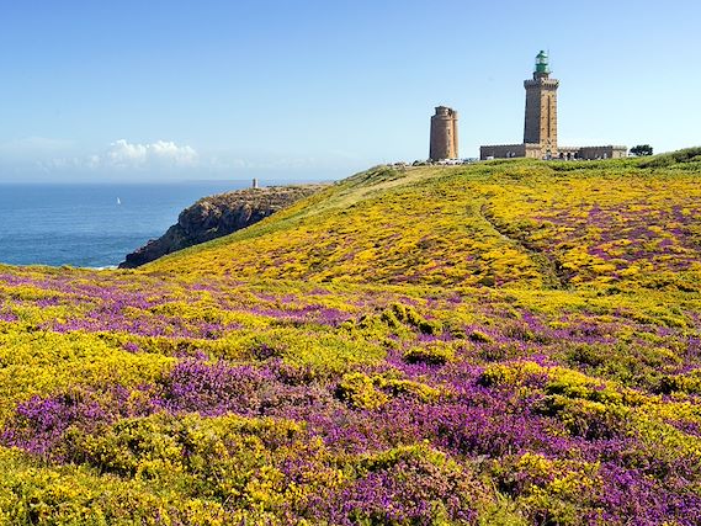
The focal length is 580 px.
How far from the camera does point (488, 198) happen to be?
225 ft

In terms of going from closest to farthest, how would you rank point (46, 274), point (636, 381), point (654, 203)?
point (636, 381) → point (46, 274) → point (654, 203)

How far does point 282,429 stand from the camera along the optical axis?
953 centimetres

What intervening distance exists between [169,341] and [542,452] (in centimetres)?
876

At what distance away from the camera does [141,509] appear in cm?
712

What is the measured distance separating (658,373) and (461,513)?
28.3 ft

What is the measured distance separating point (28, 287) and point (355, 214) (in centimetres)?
5174

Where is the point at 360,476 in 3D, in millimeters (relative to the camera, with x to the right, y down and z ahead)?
(143, 3103, 8485)

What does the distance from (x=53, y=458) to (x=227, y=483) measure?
265 cm

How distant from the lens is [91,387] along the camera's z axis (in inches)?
428

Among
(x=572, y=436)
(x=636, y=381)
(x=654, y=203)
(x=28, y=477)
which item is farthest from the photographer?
(x=654, y=203)

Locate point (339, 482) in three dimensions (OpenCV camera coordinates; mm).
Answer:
(-155, 3064, 8140)

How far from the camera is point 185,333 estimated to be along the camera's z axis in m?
16.0

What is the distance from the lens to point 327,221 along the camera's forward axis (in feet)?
231

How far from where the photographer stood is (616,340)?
17.7 meters

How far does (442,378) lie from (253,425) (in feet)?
16.4

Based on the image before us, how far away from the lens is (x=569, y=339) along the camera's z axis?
18021 millimetres

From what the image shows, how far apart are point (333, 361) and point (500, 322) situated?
944 centimetres

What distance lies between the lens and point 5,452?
8208mm

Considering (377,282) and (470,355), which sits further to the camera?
(377,282)

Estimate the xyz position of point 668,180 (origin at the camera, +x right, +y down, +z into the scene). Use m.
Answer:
(37.22, -9.66, 68.45)

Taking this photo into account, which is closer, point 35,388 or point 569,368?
point 35,388

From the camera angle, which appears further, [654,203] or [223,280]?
[654,203]
